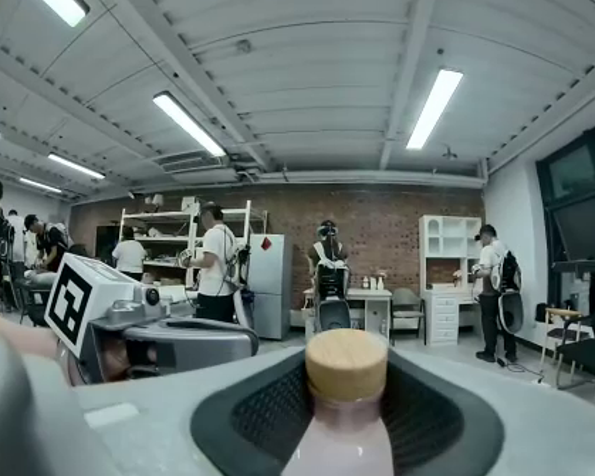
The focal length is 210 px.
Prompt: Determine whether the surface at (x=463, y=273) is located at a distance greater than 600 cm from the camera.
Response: no

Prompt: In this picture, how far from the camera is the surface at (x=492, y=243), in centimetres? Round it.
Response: around 175 cm

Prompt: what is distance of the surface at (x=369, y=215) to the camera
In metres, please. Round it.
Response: around 3.32 m

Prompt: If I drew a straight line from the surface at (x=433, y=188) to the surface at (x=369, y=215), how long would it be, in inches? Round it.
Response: around 48 in

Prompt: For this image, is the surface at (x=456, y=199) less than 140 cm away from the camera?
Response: no

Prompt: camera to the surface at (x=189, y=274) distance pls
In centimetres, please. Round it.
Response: around 329 cm

